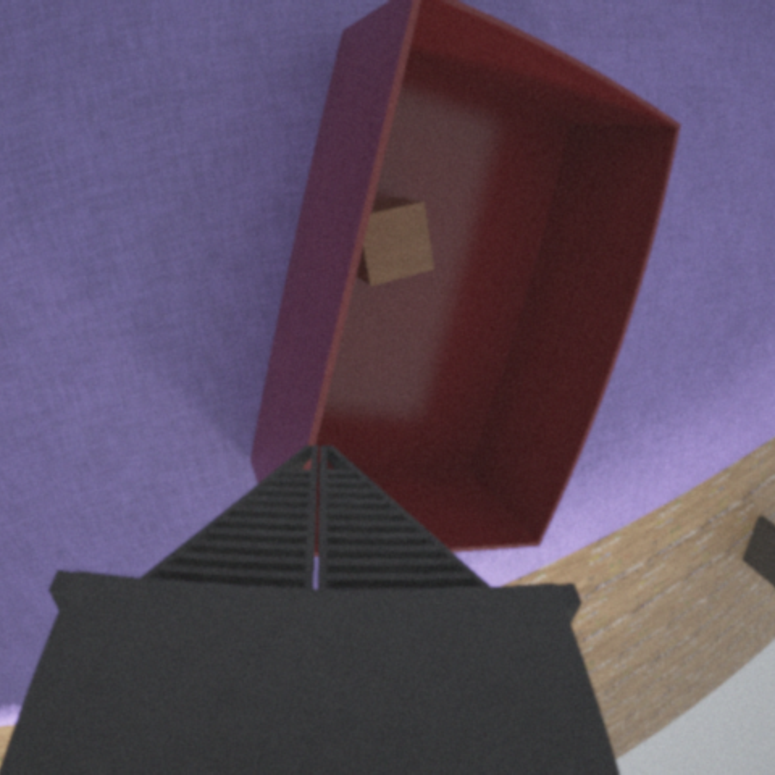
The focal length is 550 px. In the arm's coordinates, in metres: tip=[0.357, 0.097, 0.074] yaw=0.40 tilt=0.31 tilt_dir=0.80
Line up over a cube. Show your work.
Cube: pixel (394, 241)
Going straight down, the gripper lands at: (239, 305)
Error right in the picture: about 0.069 m
Error up in the picture: about 0.037 m
Picture right, in the arm's axes = (cos(yaw), sin(yaw)) = (cos(0.40), sin(0.40)) = (0.921, 0.389)
Picture up, in the arm's axes = (-sin(yaw), cos(yaw)) = (-0.389, 0.921)
Move = error right * picture right + error up * picture up = 0.069 * (0.921, 0.389) + 0.037 * (-0.389, 0.921) = (0.049, 0.061) m
Goal = tip + move = (0.357, 0.097) + (0.049, 0.061) = (0.406, 0.158) m
Length of the move = sqrt(0.049^2 + 0.061^2) = 0.078 m
Already lined up (within 0.02 m)? 0.078 >= 0.02, so no
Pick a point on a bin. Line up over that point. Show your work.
Bin: pixel (509, 284)
Going straight down, the gripper lands at: (239, 305)
Error right in the picture: about 0.161 m
Error up in the picture: about 0.007 m
Picture right, in the arm's axes = (cos(yaw), sin(yaw)) = (cos(0.40), sin(0.40)) = (0.921, 0.389)
Picture up, in the arm's axes = (-sin(yaw), cos(yaw)) = (-0.389, 0.921)
Move = error right * picture right + error up * picture up = 0.161 * (0.921, 0.389) + 0.007 * (-0.389, 0.921) = (0.146, 0.069) m
Goal = tip + move = (0.357, 0.097) + (0.146, 0.069) = (0.503, 0.166) m
Length of the move = sqrt(0.146^2 + 0.069^2) = 0.161 m
Already lined up (within 0.02 m)? 0.161 >= 0.02, so no
